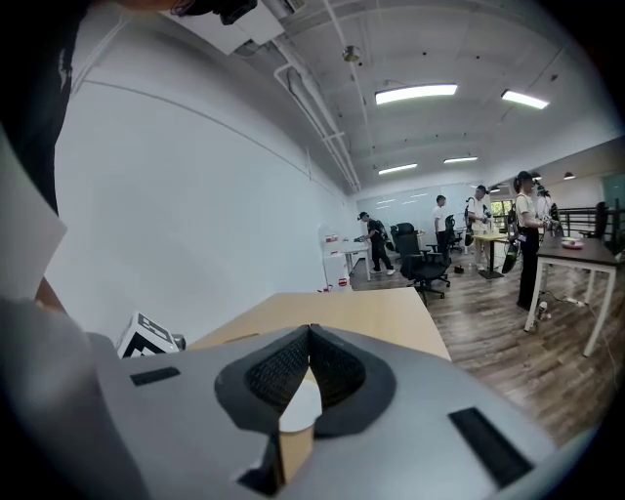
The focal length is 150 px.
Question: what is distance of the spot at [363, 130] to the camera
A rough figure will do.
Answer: 282 centimetres, roughly.

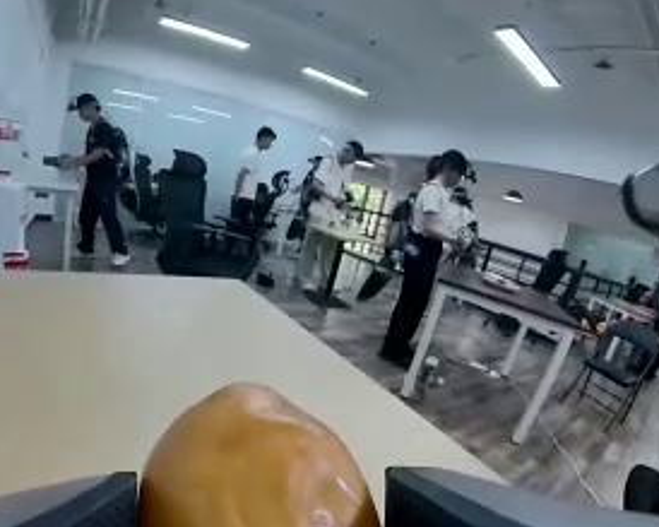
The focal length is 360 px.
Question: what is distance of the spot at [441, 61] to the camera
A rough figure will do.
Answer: 492 centimetres, roughly.

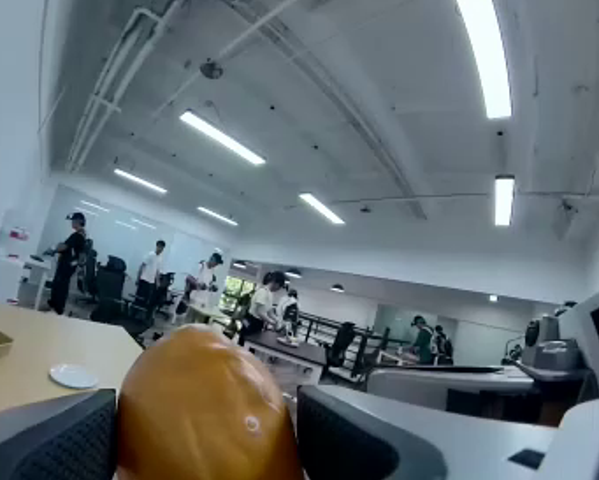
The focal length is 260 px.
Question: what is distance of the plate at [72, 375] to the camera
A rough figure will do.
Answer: 52 centimetres, roughly.

